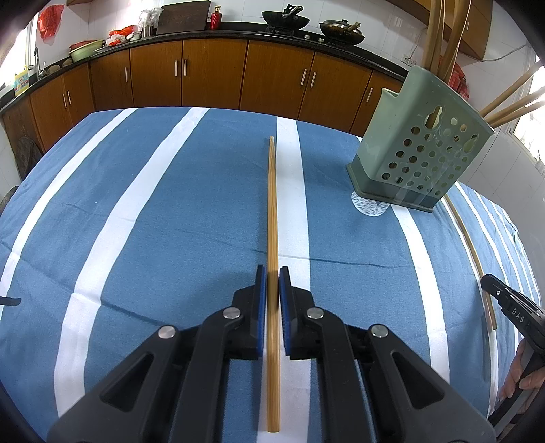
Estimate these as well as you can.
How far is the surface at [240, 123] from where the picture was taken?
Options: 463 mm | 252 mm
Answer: 252 mm
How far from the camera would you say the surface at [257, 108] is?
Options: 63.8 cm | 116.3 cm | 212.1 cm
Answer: 116.3 cm
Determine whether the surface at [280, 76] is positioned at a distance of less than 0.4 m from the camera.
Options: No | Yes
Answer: No
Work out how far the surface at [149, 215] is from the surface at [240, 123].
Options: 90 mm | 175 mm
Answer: 175 mm
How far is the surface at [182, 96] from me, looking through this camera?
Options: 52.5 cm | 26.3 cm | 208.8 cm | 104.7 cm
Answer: 104.7 cm
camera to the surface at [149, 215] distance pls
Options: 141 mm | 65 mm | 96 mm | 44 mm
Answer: 141 mm
